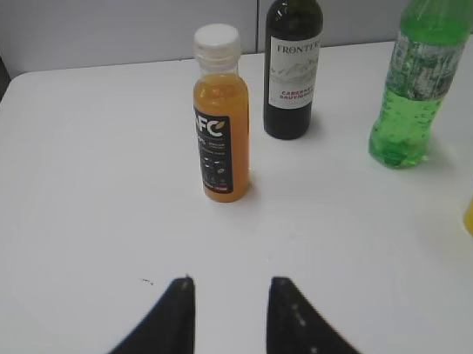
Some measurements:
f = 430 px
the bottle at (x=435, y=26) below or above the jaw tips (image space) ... Above.
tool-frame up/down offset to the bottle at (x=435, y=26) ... Up by 8.0 cm.
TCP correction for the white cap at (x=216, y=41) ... Left by 0.8 cm / up by 6.9 cm.
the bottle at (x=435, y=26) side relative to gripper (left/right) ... Right.
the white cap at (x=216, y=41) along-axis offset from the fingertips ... 26.3 cm.
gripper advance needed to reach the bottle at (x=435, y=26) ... 29.2 cm.
